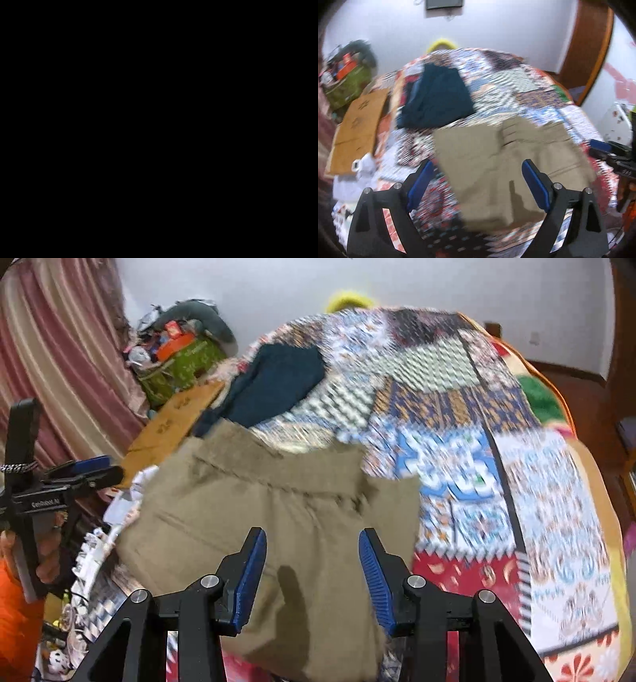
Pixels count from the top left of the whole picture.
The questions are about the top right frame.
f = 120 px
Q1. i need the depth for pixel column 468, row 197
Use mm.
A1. 150 millimeters

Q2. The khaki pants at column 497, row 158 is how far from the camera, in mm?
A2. 189 millimeters

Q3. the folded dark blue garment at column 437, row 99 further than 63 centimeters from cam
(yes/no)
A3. no

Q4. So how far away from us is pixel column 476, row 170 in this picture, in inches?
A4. 7.0 inches

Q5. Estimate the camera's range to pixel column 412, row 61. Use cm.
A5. 58.7 centimeters

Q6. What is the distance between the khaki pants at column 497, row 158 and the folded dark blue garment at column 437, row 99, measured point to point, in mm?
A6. 313 millimeters

